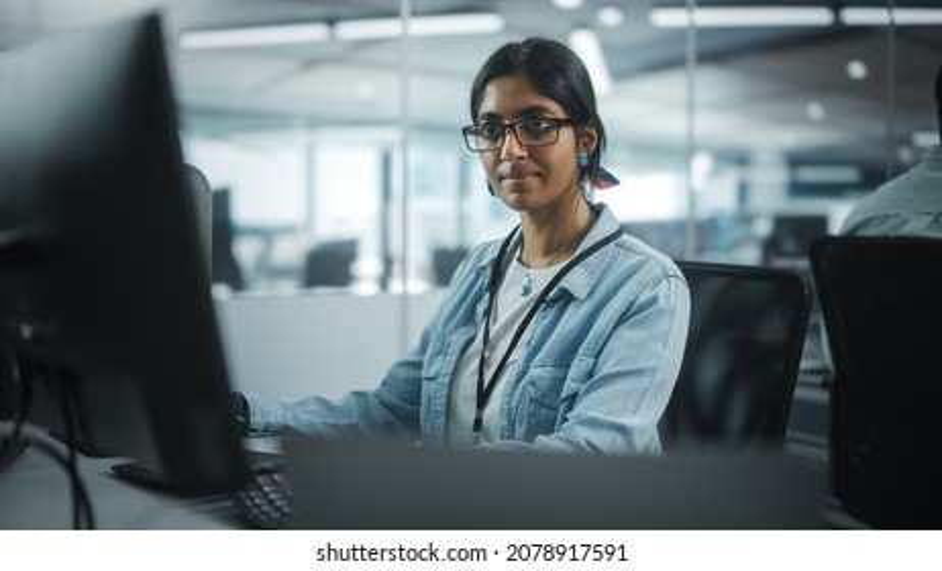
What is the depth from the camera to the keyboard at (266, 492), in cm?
90.0
